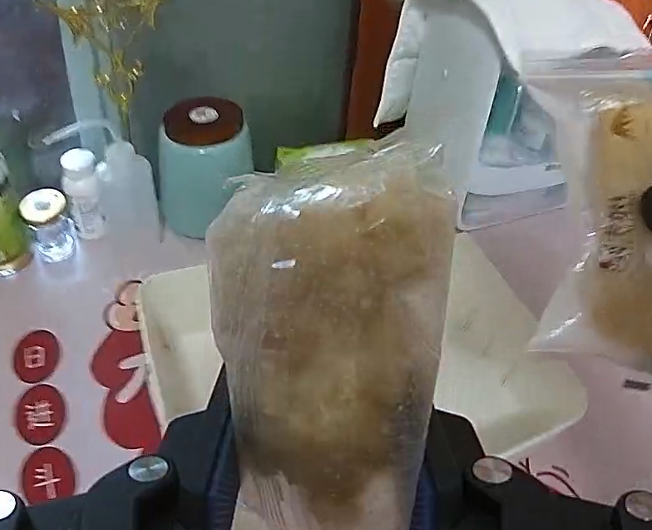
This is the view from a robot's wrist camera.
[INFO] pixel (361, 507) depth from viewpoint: 9.5 cm
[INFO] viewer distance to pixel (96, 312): 48.3 cm
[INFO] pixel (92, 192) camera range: 49.4 cm
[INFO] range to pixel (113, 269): 52.5 cm
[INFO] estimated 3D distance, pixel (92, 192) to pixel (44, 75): 14.5 cm
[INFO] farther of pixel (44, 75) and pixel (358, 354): pixel (44, 75)
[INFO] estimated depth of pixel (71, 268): 51.9 cm
